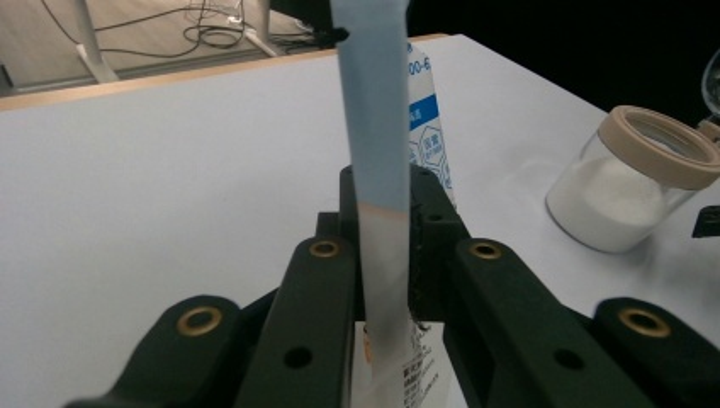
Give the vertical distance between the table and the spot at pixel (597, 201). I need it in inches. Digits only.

1.5

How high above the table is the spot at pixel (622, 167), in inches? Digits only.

2.8

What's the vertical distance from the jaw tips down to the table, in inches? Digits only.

4.7

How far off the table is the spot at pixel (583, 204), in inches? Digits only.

1.2

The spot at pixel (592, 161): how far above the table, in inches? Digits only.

2.3

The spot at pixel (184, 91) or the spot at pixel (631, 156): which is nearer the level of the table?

spot at pixel (184, 91)

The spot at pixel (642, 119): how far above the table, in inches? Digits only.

3.5

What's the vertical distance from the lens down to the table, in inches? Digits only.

7.5

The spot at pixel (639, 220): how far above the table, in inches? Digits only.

1.5

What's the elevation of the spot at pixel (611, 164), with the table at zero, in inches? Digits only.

2.7

